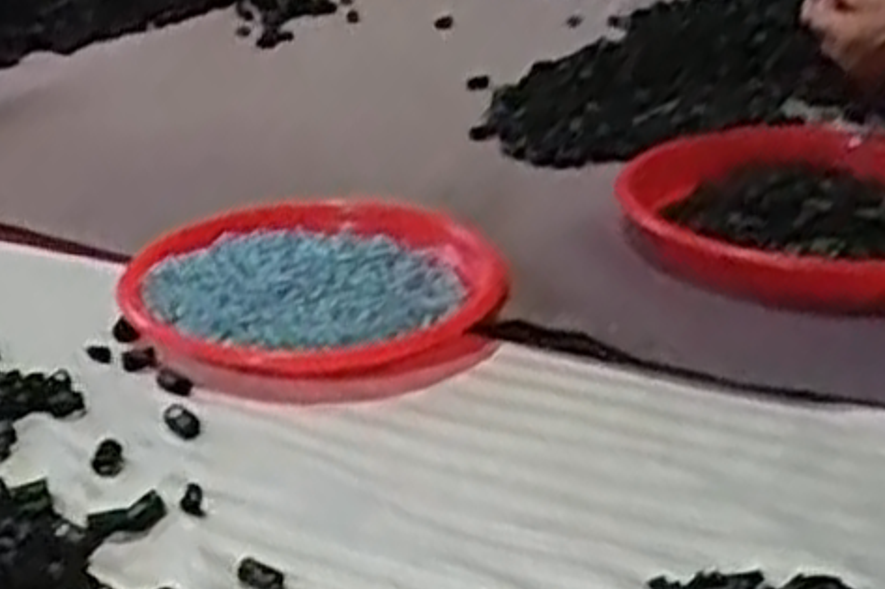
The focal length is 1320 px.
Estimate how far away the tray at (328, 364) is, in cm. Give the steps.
Endpoints: (116, 304), (507, 287)
Actual size: about 22.0 cm
Size in the image = sqrt((507 - 116)^2 + (304 - 287)^2) = 391 px
Distance from the camera = focal length * actual size / size in the image = 1320 * 22.0 / 391 = 74.3 cm
